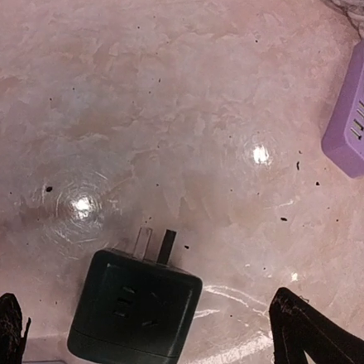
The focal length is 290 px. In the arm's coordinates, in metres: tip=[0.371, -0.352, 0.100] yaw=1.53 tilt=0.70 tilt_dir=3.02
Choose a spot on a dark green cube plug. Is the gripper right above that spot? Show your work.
Dark green cube plug: at (136, 306)
Going straight down, the gripper lands at: (139, 292)
Offset right in the picture ≈ -0.001 m
Offset up in the picture ≈ -0.007 m
Picture right, in the arm's axes = (cos(yaw), sin(yaw)) = (cos(1.53), sin(1.53)) = (0.041, 0.999)
Picture up, in the arm's axes = (-sin(yaw), cos(yaw)) = (-0.999, 0.041)
Move = offset right × picture right + offset up × picture up = -0.001 × (0.041, 0.999) + (-0.007) × (-0.999, 0.041) = (0.007, -0.001) m
Target = tip + move = (0.371, -0.352) + (0.007, -0.001) = (0.378, -0.353) m
Distance to move = √(0.007² + (-0.001)²) = 0.007 m
Lined up (within 0.02 m)? 0.007 < 0.02, so yes
